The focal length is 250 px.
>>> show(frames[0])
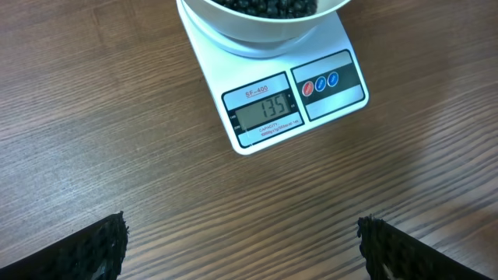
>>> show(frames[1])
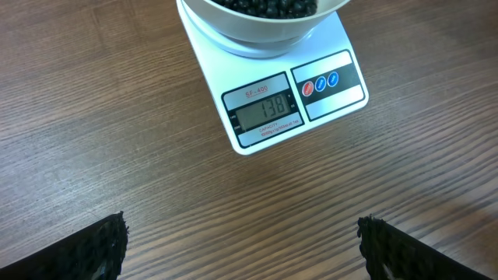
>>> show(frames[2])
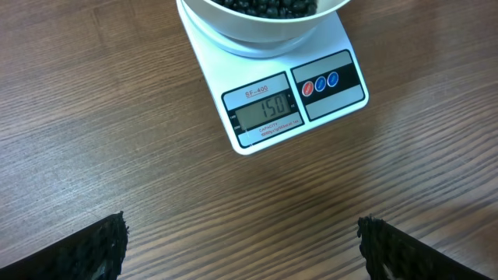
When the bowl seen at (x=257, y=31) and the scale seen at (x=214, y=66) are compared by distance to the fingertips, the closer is the bowl.
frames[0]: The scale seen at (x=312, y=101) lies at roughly 25.0 cm from the camera.
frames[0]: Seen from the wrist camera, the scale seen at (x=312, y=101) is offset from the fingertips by 6.2 cm to the right.
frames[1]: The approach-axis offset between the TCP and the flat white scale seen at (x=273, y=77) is 17.4 cm.
